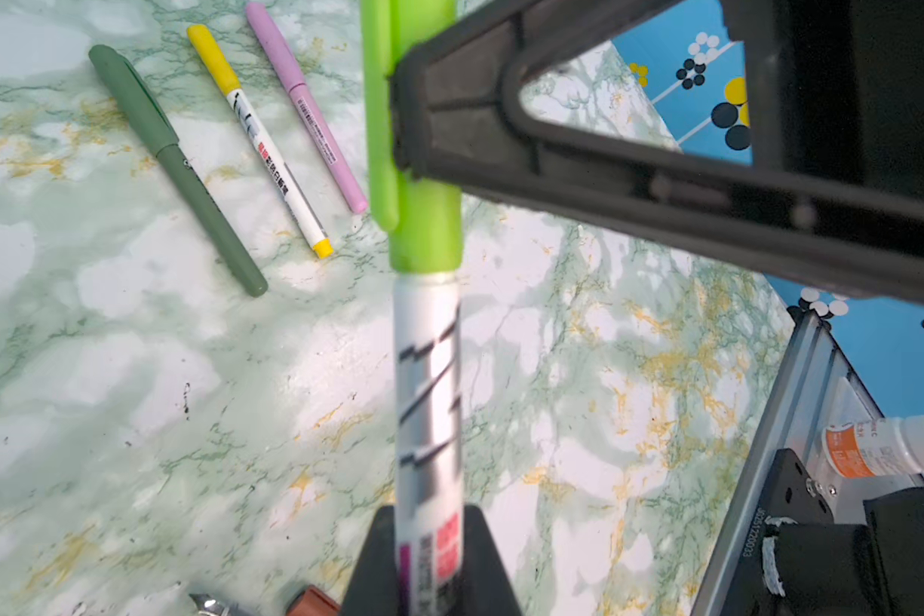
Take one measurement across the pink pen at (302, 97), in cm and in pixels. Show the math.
Real size ≈ 13.8 cm
Edges: (251, 2), (364, 211)
Apparent size = √((364 − 251)² + (211 − 2)²) = 238 px
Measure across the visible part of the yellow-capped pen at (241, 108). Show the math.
Real size ≈ 14.0 cm
Edges: (194, 26), (328, 256)
Apparent size = √((328 − 194)² + (256 − 26)²) = 266 px
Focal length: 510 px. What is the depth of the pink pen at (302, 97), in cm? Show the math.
Depth = focal length × real size / apparent size = 510 × 13.8 / 238 = 29.6 cm
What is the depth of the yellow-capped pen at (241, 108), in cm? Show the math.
Depth = focal length × real size / apparent size = 510 × 14.0 / 266 = 26.8 cm
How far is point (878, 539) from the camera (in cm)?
32.5
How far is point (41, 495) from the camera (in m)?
0.184
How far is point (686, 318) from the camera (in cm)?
44.6
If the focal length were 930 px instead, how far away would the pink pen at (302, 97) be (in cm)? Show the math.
Depth = focal length × real size / apparent size = 930 × 13.8 / 238 = 53.9 cm
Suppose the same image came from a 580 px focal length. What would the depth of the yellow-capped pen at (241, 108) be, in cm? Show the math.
Depth = focal length × real size / apparent size = 580 × 14.0 / 266 = 30.5 cm
